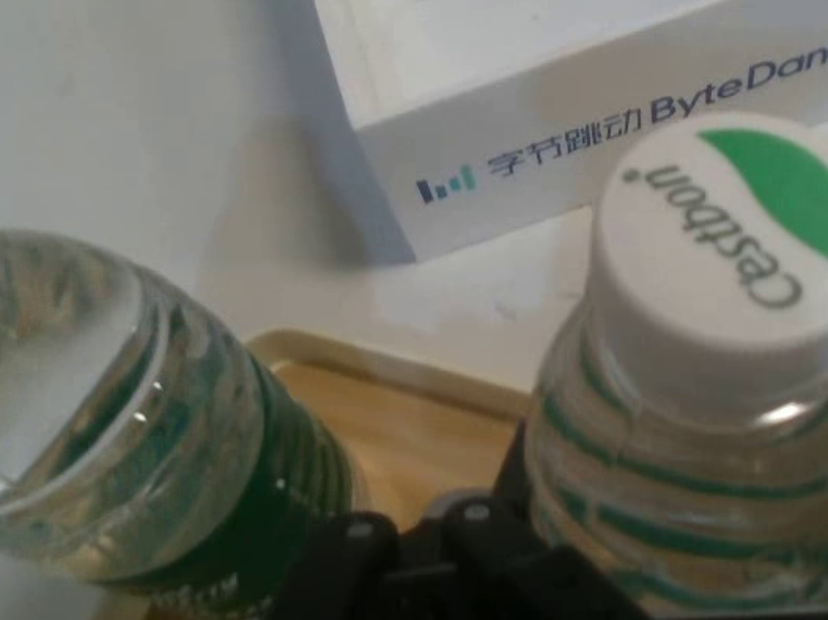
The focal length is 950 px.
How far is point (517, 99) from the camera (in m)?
0.27
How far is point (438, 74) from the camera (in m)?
0.36
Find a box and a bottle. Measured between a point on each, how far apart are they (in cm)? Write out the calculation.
Box: at (462, 128), depth ≈ 27.0 cm
Bottle: at (156, 469), depth ≈ 16.9 cm
Offset across the image ≈ 9.3 cm
Depth offset = 27.0 − 16.9 = 10.1 cm
Total distance = √(offset across the image² + depth offset²) = √(9.3² + 10.1²) = 13.7 cm
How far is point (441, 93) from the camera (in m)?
0.26
